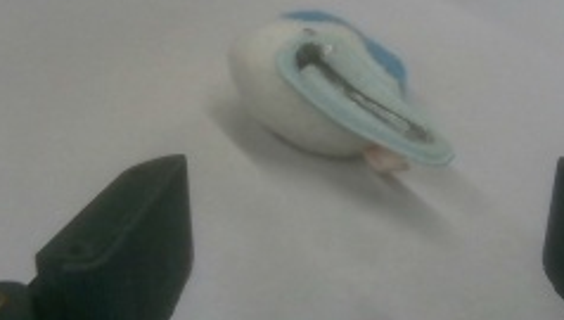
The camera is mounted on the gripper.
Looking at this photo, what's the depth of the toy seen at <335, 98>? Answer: Depth: 6.5 inches.
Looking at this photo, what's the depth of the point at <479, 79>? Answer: Depth: 8.7 inches.
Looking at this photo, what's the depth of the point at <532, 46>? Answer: Depth: 9.4 inches.
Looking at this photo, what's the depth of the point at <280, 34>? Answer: Depth: 7.0 inches.
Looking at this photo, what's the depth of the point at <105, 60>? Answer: Depth: 9.1 inches.
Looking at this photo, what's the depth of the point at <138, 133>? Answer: Depth: 7.8 inches.
